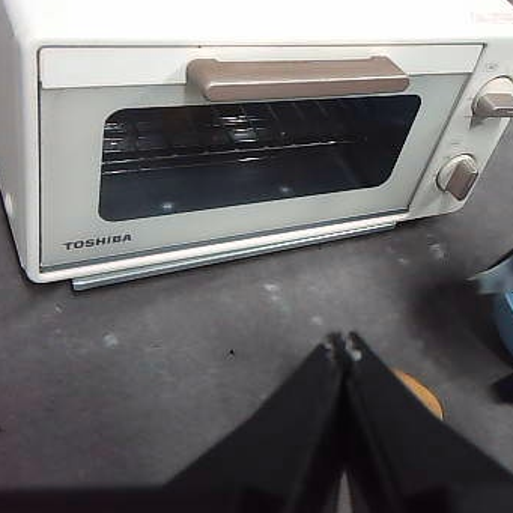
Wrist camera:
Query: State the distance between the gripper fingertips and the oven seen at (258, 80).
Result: ~272mm
